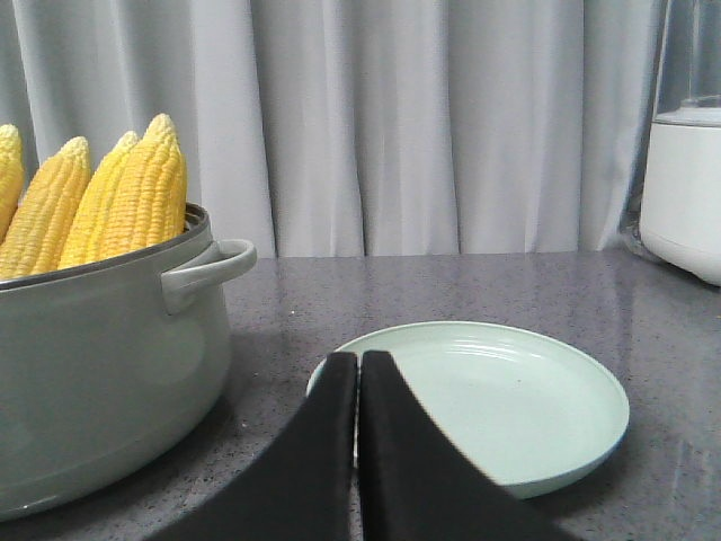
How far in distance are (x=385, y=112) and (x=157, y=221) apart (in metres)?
0.433

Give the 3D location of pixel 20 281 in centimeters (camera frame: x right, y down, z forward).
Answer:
(-15.4, 1.2, 25.8)

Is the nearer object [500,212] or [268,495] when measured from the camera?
[268,495]

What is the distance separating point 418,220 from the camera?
0.754 meters

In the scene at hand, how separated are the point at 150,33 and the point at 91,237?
0.431 m

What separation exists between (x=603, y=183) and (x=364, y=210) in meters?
0.308

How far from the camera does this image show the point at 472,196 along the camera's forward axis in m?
0.746

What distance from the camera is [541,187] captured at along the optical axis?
28.33 inches

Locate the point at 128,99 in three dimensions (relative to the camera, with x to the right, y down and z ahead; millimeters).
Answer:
(-293, -196, 715)

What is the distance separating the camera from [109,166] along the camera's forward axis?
420 millimetres

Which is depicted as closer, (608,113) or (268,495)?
(268,495)

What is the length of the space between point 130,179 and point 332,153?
38.3cm

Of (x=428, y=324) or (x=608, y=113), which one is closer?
(x=428, y=324)

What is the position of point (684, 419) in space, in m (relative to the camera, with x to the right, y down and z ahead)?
(0.206, 0.105, 0.364)

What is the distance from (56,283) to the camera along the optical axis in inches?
10.47

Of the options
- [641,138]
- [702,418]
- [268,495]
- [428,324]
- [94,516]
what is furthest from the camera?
[641,138]

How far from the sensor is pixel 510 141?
72.3 centimetres

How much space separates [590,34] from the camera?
682mm

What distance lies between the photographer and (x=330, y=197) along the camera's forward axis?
75.4 centimetres

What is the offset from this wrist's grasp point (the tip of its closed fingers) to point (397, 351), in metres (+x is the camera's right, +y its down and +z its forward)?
(0.028, 0.045, 0.319)

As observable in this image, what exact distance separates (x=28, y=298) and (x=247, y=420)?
17.2 cm

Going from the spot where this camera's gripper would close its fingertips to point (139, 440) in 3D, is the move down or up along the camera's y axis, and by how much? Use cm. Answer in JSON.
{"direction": "down", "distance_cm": 6.9}

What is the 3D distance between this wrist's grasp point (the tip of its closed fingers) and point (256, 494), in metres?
0.054

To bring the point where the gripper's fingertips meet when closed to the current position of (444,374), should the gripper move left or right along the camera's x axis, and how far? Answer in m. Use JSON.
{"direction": "right", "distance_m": 0.061}

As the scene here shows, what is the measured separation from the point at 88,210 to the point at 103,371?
0.156 metres

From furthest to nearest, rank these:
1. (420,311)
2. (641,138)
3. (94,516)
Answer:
(641,138)
(420,311)
(94,516)

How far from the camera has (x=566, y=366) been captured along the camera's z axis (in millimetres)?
389
